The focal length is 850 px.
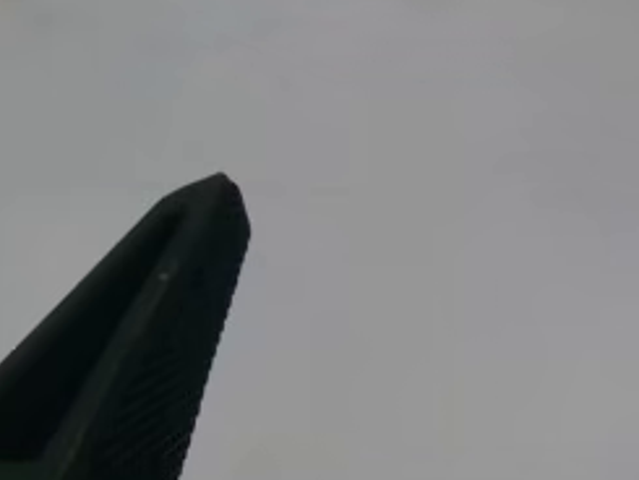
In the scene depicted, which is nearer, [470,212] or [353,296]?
[353,296]

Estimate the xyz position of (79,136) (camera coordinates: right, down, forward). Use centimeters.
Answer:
(-9.3, -4.2, 37.1)

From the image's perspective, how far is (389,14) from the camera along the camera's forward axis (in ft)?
1.419

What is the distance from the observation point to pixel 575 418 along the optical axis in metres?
0.255

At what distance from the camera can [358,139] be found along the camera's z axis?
36.1 centimetres

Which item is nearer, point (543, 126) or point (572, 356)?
point (572, 356)

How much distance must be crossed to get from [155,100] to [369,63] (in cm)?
9.6

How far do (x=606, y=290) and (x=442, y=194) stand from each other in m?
0.078

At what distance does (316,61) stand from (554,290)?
6.79 inches

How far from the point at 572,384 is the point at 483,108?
152 millimetres

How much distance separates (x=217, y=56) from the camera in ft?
1.349

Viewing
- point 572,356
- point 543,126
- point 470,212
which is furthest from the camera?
point 543,126

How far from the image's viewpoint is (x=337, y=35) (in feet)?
1.383

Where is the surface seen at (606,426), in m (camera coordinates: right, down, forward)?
(0.089, 0.058, 0.251)

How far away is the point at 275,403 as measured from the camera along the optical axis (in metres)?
0.269

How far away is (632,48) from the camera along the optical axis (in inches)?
15.88

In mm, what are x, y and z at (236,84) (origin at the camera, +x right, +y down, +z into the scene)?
(-34, -69, 393)

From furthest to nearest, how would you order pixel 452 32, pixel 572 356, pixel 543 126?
pixel 452 32 > pixel 543 126 > pixel 572 356

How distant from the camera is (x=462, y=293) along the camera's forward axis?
0.968ft

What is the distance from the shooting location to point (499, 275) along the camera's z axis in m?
0.300

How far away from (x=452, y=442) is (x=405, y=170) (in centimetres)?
12.8

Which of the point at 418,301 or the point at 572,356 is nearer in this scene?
the point at 572,356

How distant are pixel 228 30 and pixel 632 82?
0.196 meters
